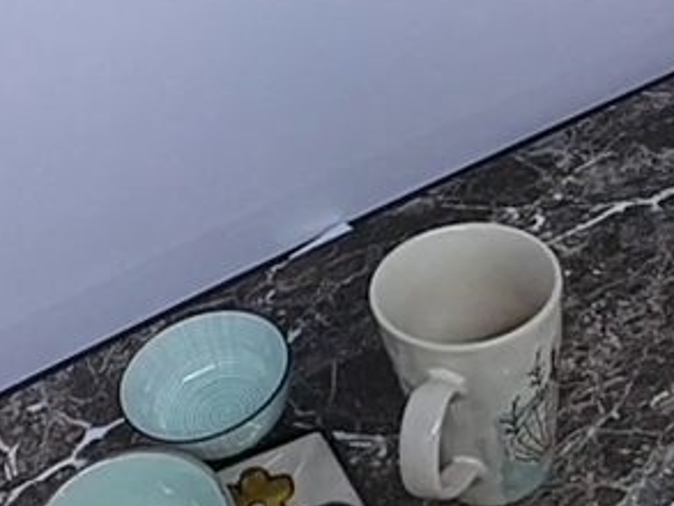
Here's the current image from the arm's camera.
Please report the distance between the lens and the surface at (x=49, y=212). Answer in inches. Return JSON. -> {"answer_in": 22.6}
How do the cream mug at pixel (x=475, y=348) and the surface at (x=573, y=208) compare, which is closer to the camera? Return JSON. -> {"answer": "cream mug at pixel (x=475, y=348)"}
Measured from the camera, is the ribbed bowl at pixel (x=203, y=380) farther than the surface at (x=346, y=272)? Return JSON. -> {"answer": false}
Please determine how far apart the cream mug at pixel (x=475, y=348) and the ribbed bowl at pixel (x=203, y=380) are. Answer in inches. Return JSON. -> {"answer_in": 9.2}
In terms of distance from the camera, does the surface at (x=166, y=474) exceed the surface at (x=622, y=380)? Return JSON. -> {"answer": false}
Depth of the surface at (x=42, y=83) from the viewer in inches? Return JSON. -> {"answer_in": 20.9}
